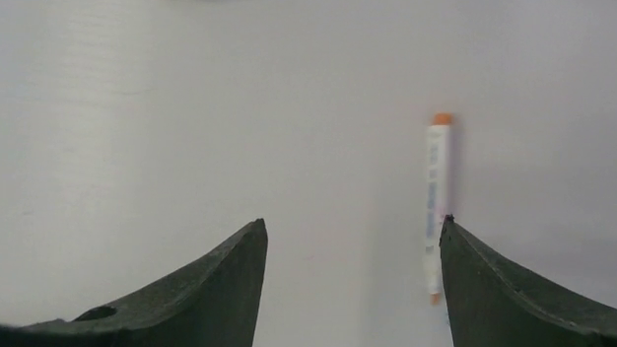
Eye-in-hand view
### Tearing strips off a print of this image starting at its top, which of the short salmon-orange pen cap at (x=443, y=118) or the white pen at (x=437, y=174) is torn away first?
the short salmon-orange pen cap

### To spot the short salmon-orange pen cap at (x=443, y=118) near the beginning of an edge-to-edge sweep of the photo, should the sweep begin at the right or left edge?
right

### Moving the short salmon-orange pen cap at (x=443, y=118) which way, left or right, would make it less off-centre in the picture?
left

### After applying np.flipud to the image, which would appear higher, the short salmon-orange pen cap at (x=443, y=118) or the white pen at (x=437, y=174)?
the white pen

